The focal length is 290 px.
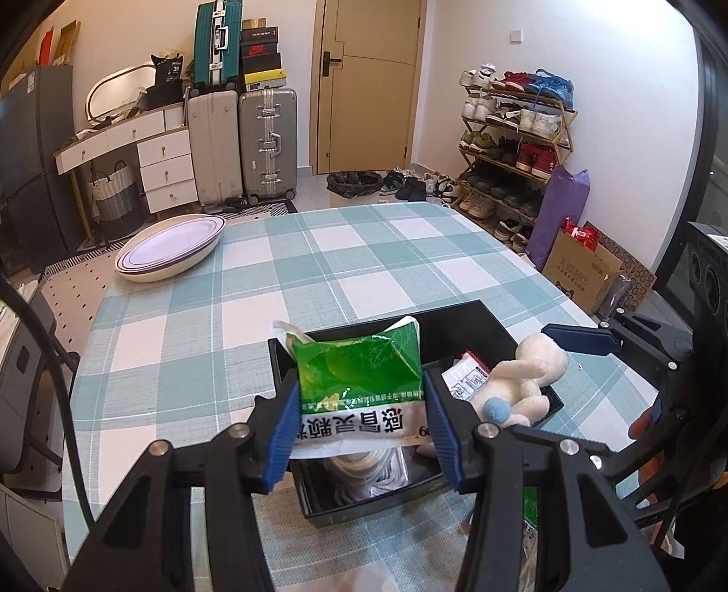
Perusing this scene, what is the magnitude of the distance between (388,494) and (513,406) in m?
0.076

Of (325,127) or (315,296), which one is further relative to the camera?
(325,127)

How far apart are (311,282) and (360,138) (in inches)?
87.32

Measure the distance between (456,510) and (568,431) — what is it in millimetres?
144

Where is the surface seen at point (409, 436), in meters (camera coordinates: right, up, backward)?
(0.019, -0.059, -0.110)

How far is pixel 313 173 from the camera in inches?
86.64

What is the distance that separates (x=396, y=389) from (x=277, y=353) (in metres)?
0.098

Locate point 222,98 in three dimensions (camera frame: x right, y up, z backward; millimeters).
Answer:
(-791, 1111, -1173)

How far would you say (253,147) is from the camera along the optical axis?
1444 mm

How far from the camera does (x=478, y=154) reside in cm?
144.3

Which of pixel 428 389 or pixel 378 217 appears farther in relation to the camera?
pixel 378 217

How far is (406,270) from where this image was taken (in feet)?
1.309

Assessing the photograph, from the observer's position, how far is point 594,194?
40.79 inches

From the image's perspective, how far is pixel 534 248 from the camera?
1.241 m

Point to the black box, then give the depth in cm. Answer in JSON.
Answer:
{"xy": [464, 318], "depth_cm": 23.8}

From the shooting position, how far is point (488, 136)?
1.423m

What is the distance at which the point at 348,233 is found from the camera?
471 mm

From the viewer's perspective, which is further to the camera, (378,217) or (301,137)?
(301,137)
